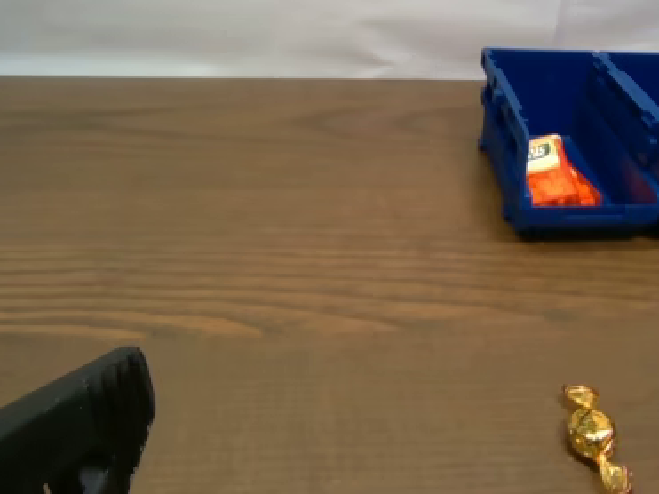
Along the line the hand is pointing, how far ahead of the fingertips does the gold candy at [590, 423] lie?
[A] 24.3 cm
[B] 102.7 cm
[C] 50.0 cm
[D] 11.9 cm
D
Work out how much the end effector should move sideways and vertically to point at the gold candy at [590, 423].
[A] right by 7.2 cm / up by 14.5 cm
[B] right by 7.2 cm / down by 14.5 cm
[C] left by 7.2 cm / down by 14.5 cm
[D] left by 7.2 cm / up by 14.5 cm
B
